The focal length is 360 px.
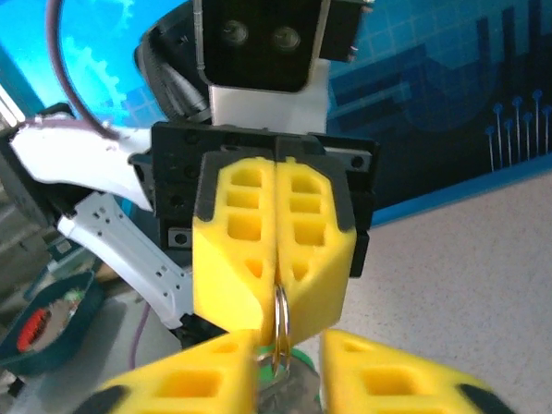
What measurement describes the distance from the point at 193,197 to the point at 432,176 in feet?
2.299

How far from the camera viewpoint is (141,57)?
0.217 m

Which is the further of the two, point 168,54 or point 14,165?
point 14,165

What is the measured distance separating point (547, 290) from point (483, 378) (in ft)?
0.541

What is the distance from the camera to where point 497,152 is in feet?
2.398

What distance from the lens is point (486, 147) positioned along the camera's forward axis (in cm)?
72.5

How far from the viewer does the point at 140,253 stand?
1.500ft

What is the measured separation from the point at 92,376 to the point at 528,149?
3.168 ft

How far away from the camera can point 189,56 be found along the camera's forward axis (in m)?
0.203

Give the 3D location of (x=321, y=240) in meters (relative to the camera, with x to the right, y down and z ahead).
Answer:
(0.014, 0.011, 0.112)

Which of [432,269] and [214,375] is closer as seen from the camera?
[214,375]

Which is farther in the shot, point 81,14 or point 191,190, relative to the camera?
point 81,14

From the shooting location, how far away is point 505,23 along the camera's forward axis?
0.613 m

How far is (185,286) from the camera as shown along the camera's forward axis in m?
0.476

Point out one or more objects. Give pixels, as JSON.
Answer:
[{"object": "key", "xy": [285, 398]}]

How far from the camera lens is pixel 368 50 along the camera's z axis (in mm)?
630

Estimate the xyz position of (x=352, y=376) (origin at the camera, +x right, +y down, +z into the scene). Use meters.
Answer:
(0.014, 0.032, 0.067)

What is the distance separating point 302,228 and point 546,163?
0.823 metres
